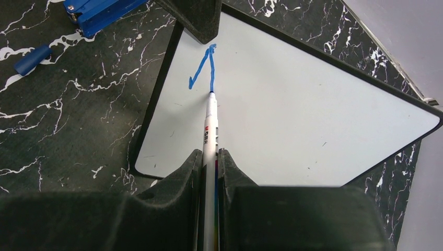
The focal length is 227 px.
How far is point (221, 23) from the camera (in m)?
0.148
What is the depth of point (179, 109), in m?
0.202
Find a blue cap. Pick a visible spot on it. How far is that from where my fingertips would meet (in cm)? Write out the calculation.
Where the fingertips would meet: pixel (209, 154), depth: about 14.9 cm
Blue cap: pixel (32, 59), depth: about 24.6 cm
Ahead = object depth - fingertip depth = 24.6 - 14.9 = 9.7 cm
Right of the fingertips: about -20.1 cm
Down from the fingertips: about -9.3 cm
Straight-line distance = sqrt(ahead^2 + right^2 + down^2) = sqrt(9.7^2 + (-20.1)^2 + (-9.3)^2) = 24.2 cm
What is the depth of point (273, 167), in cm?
27.9
